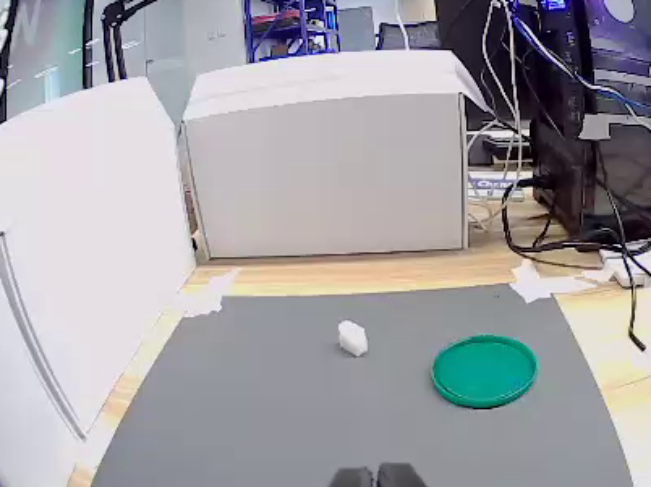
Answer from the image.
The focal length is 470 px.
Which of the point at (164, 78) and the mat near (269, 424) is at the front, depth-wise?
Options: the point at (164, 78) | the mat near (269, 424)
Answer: the mat near (269, 424)
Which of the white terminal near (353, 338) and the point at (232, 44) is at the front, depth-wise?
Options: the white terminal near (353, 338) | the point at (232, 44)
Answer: the white terminal near (353, 338)
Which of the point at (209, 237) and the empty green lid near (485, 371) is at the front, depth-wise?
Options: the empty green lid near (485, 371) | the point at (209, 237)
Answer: the empty green lid near (485, 371)
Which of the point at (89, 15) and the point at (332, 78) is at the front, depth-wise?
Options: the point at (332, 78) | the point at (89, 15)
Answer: the point at (332, 78)
